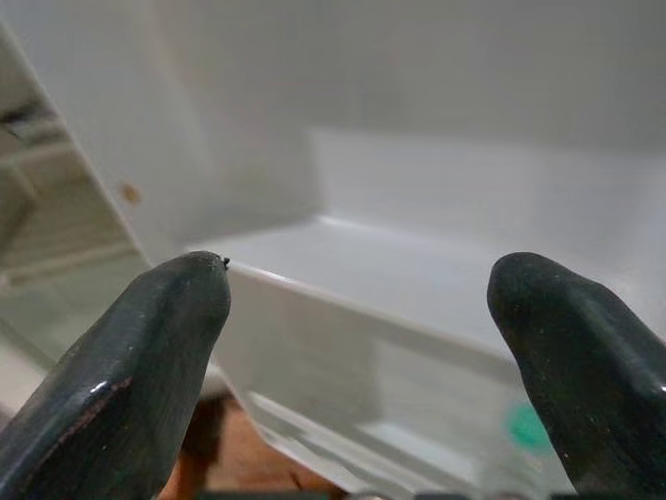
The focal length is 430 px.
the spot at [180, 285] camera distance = 75 millimeters
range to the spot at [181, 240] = 338 millimeters
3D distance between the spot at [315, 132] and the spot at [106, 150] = 142 millimeters
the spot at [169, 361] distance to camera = 68 millimeters
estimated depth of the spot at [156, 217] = 319 millimeters
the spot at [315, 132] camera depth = 309 millimeters
